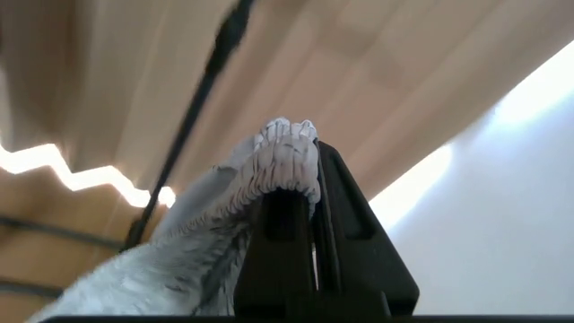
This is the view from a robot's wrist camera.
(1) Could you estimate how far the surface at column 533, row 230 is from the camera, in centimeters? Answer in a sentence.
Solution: Seen from the camera, the surface at column 533, row 230 lies at a depth of 63.9 cm.
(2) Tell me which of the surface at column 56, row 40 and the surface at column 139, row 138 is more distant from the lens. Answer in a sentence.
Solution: Seen from the camera, of the surface at column 56, row 40 and the surface at column 139, row 138 the further one is the surface at column 139, row 138.
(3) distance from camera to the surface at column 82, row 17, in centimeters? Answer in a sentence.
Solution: From the viewpoint of this photo, the surface at column 82, row 17 is 63.0 cm away.
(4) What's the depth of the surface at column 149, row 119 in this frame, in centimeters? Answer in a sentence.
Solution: From where the picture was taken, the surface at column 149, row 119 is about 86.4 cm away.
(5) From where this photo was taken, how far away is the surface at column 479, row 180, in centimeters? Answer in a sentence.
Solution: The depth of the surface at column 479, row 180 is 72.4 cm.
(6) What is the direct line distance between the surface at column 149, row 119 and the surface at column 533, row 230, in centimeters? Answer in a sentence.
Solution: The 3D distance between the surface at column 149, row 119 and the surface at column 533, row 230 comes to 102.0 cm.
